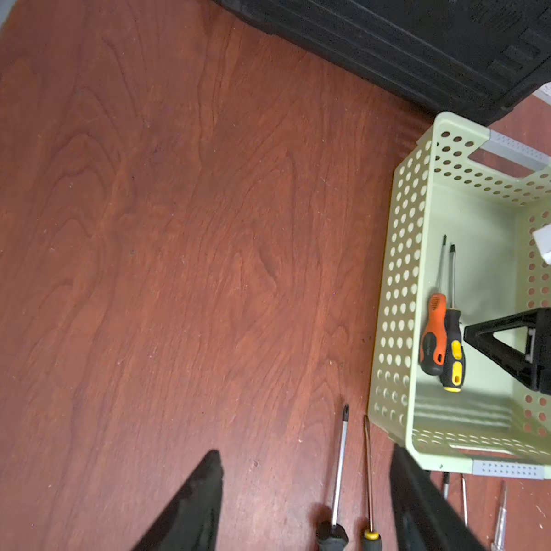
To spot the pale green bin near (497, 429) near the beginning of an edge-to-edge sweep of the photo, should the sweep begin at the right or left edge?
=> right
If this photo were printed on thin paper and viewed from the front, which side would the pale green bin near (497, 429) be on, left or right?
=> right
